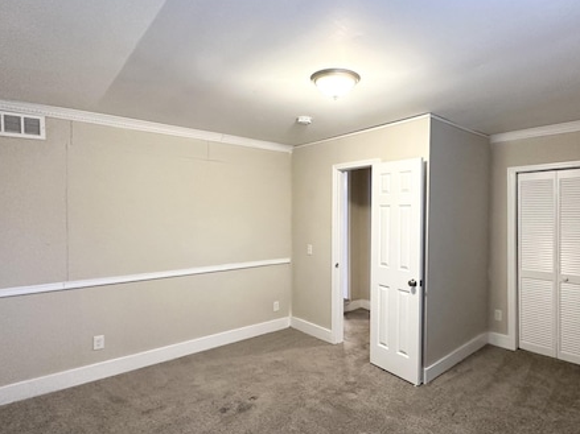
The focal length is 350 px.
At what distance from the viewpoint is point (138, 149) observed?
3.69 metres

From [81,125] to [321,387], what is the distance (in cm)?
316

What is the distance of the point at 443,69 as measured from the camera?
2.08m

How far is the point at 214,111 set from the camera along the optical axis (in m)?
3.25

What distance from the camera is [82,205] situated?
11.3 feet

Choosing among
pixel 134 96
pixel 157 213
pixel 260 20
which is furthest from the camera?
pixel 157 213

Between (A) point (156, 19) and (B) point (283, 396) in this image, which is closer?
(A) point (156, 19)

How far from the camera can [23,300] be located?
3.22 meters

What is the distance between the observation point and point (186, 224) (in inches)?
157

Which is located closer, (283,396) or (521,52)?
(521,52)

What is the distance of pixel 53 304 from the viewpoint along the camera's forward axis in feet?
10.9

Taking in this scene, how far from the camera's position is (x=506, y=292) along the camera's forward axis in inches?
145

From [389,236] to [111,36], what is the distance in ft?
8.47

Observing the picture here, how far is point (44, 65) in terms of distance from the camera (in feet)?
7.77

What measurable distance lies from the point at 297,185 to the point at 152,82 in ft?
7.89

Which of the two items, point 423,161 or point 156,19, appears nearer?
point 156,19

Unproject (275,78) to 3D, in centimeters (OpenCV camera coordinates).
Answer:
(-7, -93, 238)

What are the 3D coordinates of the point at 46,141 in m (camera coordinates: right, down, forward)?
(-2.01, -0.64, 3.28)

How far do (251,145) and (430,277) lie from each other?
8.57 feet

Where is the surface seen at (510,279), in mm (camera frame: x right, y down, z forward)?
(2505, 700, 3641)

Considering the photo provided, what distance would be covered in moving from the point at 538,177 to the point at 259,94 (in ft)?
9.90

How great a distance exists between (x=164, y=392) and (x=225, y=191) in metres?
2.12

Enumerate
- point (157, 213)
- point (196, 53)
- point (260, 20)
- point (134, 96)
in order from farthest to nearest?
point (157, 213) → point (134, 96) → point (196, 53) → point (260, 20)
